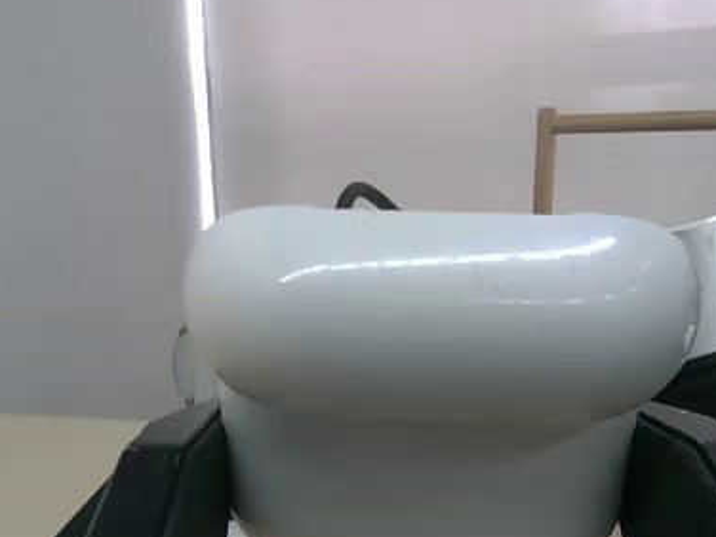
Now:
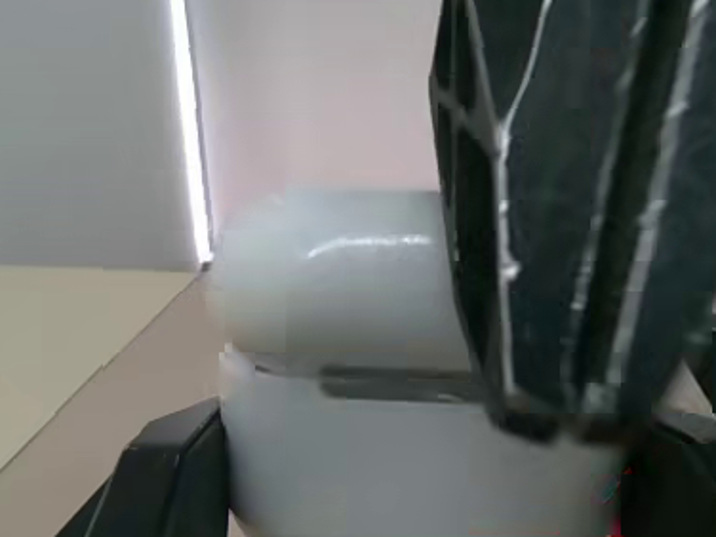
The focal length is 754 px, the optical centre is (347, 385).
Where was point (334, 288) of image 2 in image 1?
moved
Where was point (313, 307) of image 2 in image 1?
moved
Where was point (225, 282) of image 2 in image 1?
moved
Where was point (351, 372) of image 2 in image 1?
moved
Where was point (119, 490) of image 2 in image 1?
on the gripper
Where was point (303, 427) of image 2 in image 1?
moved
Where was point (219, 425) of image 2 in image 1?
on the gripper
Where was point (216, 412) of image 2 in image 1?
on the gripper
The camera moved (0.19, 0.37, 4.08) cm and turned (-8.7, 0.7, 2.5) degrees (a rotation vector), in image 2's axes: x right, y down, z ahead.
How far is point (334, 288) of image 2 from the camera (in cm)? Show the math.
In image 1: it moved, so can't triangulate
Estimated depth ~ 7.8 cm
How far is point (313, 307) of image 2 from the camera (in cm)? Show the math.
In image 1: it moved, so can't triangulate
Estimated depth ~ 7.8 cm
